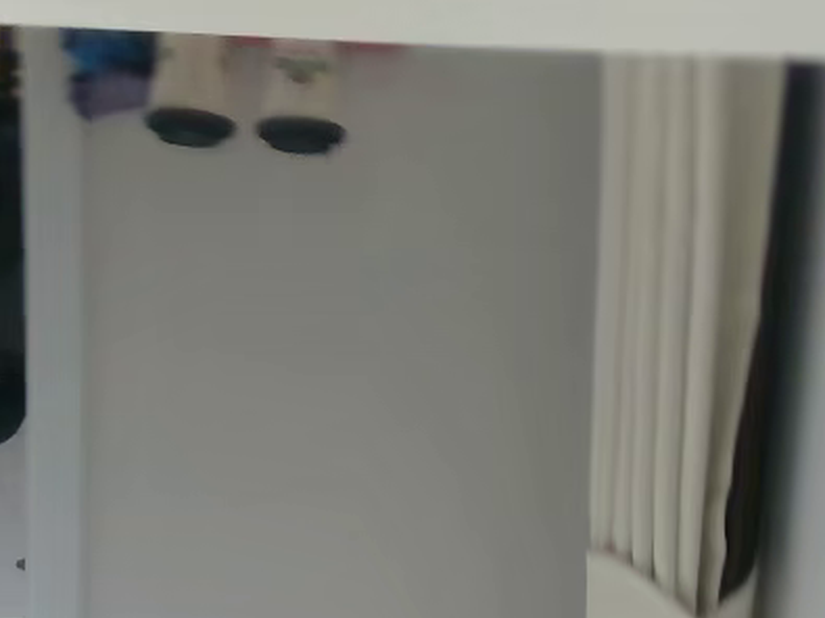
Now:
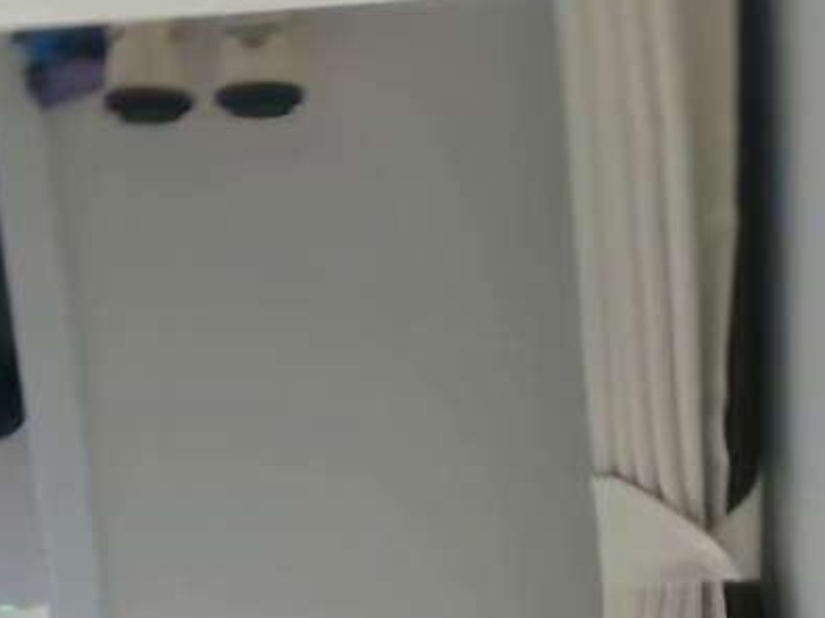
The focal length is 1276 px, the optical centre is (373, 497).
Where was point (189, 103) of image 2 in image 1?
[229, 130]
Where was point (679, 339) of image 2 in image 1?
[691, 421]
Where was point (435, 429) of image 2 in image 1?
[434, 483]
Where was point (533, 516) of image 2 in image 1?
[522, 583]
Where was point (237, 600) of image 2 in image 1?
out of view
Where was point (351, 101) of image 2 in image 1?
[390, 149]
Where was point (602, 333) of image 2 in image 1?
[614, 406]
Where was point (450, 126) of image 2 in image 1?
[484, 185]
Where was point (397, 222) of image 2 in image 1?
[421, 273]
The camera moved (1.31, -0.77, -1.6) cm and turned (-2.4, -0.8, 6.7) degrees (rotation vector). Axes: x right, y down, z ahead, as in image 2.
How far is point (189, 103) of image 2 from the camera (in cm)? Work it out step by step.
In image 1: (229, 130)
Lens distortion: small
Corrected for the turn = (229, 130) rotated by (2.4, 0.8, -6.7) degrees = (200, 91)
Shift in y = 91 - 103 = -12 px
Pixels from centre = 91 - 497 = -406 px
Depth = (focal length × move down - pixels from centre × move ahead) / shift = (1276 × (-0.77) - (-406) × (-1.6)) / (-12) = (-982.52 - 649.6) / (-12) = -1632.12 / (-12) = 136.0 cm
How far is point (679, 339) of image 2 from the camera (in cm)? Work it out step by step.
In image 1: (691, 421)
Lens distortion: small
Corrected for the turn = (691, 421) rotated by (2.4, 0.8, -6.7) degrees = (697, 329)
Shift in x = 697 - 679 = 18 px
Pixels from centre = 697 - 373 = 324 px
Depth = (focal length × move right - pixels from centre × move ahead) / shift = (1276 × 1.31 - 324 × (-1.6)) / 18 = (1671.56 - (-518.4)) / 18 = 2189.96 / 18 = 121.7 cm
